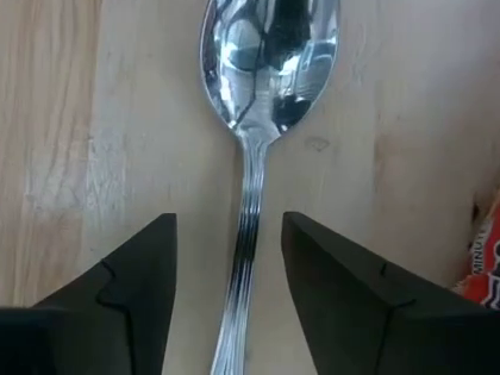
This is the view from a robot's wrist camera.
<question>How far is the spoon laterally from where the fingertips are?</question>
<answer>right 0.008 meters</answer>
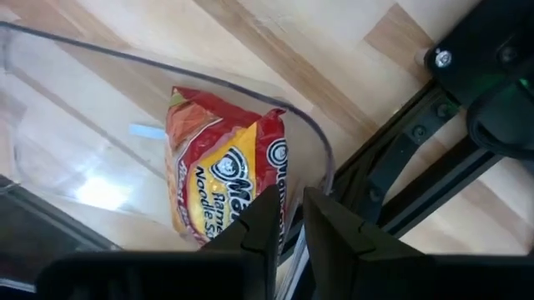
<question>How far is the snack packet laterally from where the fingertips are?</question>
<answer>left 0.032 meters</answer>
